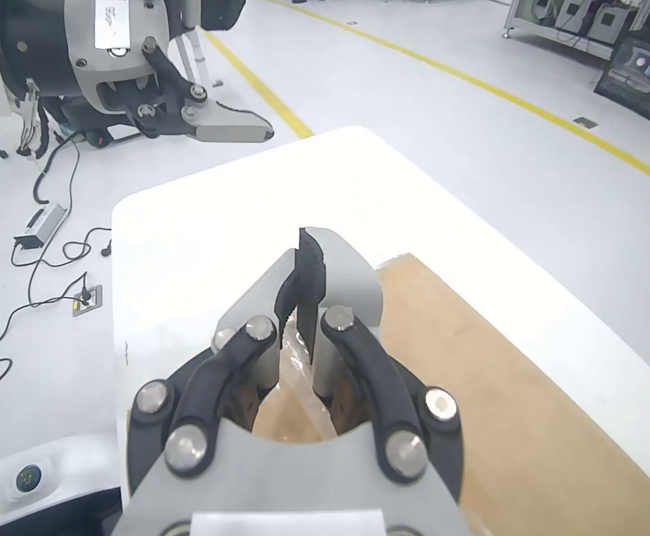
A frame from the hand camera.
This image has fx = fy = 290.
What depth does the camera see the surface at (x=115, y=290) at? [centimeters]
approximately 43.2 centimeters
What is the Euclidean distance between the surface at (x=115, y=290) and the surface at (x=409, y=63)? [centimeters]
approximately 288.9 centimeters
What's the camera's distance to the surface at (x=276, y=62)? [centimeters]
approximately 264.6 centimeters
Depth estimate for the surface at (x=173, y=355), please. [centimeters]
approximately 37.1 centimeters
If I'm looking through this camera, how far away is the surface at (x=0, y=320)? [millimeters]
approximately 1094 millimeters
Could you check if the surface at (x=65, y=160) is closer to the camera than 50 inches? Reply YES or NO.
NO
